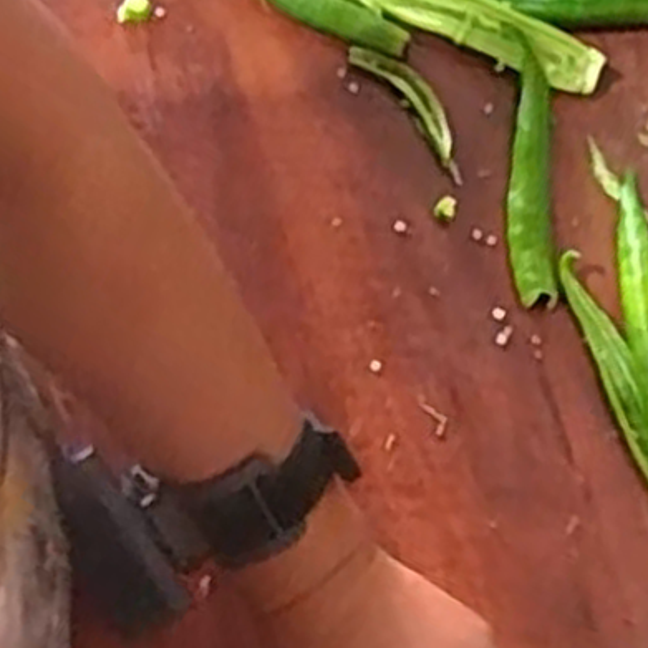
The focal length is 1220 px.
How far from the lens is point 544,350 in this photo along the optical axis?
20.49 inches

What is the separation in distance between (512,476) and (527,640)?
0.219ft

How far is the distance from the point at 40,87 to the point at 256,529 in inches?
6.61

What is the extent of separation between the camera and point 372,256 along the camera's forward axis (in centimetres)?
53.4

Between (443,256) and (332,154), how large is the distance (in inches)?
2.65

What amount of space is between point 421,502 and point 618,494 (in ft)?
0.269

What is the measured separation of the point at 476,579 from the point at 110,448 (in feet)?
0.522

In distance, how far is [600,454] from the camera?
1.649 ft

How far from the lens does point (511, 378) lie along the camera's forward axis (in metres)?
0.516

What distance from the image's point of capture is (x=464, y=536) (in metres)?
0.494

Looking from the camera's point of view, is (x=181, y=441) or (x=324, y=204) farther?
(x=324, y=204)

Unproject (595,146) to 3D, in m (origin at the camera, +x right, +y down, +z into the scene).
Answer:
(0.123, -0.080, 0.548)

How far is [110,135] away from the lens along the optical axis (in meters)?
0.360

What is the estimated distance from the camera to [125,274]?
38.4 cm

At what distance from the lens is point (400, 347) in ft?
1.714

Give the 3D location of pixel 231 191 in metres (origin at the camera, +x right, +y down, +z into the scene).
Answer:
(-0.041, -0.059, 0.545)

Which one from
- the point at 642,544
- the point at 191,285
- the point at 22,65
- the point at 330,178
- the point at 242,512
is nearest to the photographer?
the point at 22,65

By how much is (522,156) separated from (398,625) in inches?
8.71

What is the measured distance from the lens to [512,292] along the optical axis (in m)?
0.527

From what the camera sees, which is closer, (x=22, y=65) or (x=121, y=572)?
(x=22, y=65)

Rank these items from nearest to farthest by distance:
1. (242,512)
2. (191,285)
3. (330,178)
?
(191,285)
(242,512)
(330,178)

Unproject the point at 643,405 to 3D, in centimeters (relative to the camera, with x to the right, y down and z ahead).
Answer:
(13.4, 3.4, 50.2)

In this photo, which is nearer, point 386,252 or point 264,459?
point 264,459
